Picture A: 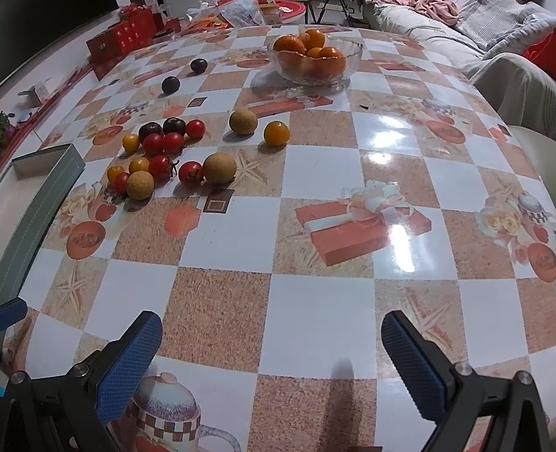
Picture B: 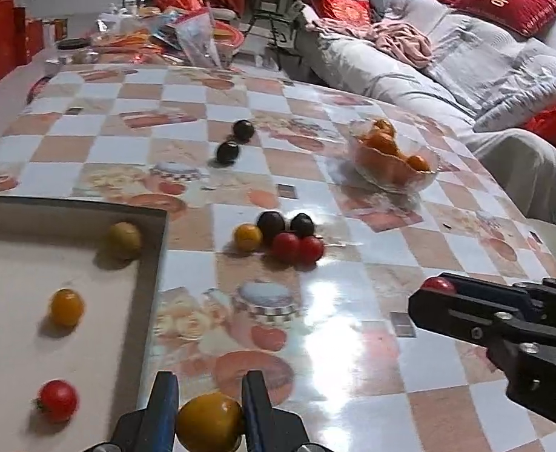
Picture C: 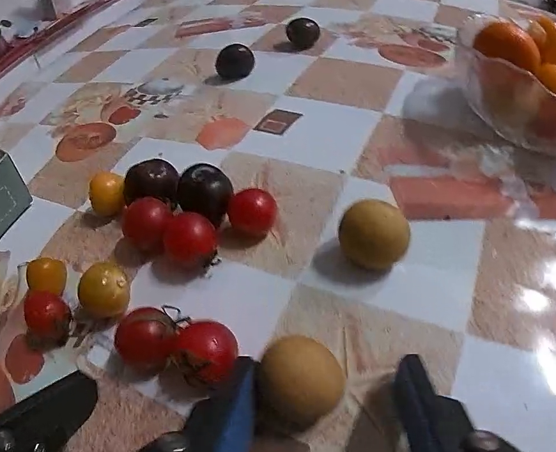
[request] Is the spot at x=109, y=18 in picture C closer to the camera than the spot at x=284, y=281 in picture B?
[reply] No.
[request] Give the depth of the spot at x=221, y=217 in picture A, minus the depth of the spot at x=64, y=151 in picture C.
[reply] -4.7 cm.
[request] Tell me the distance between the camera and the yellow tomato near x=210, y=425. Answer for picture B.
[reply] 9.7 cm.
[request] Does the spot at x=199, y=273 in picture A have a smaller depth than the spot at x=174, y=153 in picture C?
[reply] Yes.
